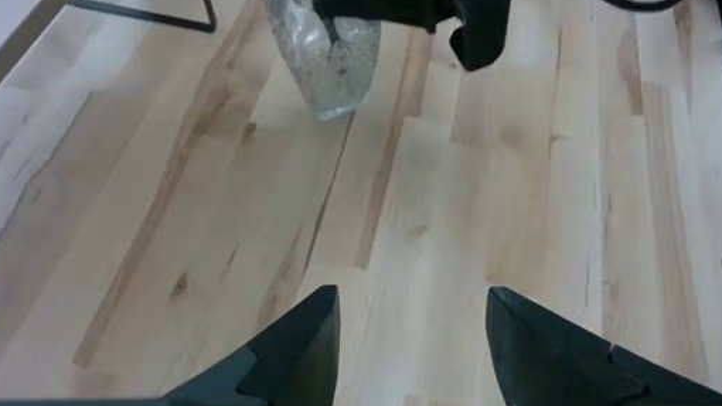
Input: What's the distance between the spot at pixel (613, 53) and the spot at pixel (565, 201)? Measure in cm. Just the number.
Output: 20.0
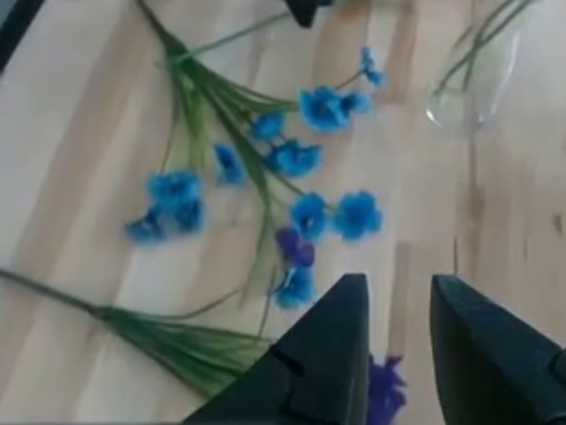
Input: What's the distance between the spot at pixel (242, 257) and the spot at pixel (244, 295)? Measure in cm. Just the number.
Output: 2.8
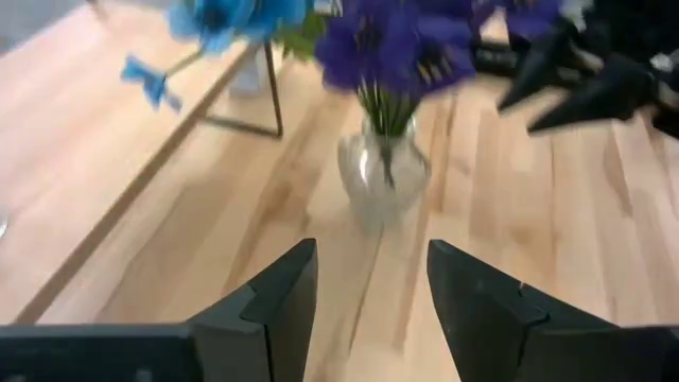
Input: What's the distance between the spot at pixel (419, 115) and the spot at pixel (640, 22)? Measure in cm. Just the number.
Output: 25.3
